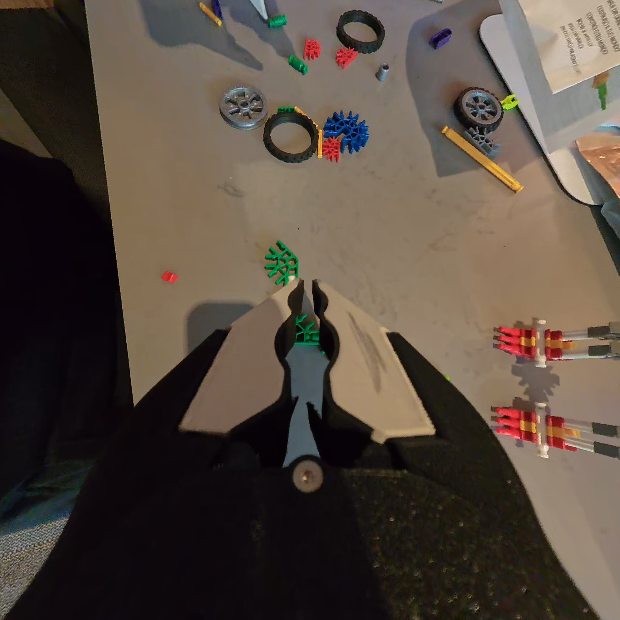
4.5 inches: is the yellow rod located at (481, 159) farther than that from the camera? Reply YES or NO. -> YES
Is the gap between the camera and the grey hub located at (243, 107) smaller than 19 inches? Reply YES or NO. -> YES
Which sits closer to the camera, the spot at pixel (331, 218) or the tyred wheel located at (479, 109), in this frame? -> spot at pixel (331, 218)
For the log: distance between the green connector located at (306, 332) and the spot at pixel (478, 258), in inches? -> 6.1
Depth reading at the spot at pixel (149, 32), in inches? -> 8.7
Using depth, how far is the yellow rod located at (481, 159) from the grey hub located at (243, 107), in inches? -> 8.2
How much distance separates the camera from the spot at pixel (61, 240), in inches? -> 8.2
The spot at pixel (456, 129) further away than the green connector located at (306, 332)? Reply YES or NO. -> YES
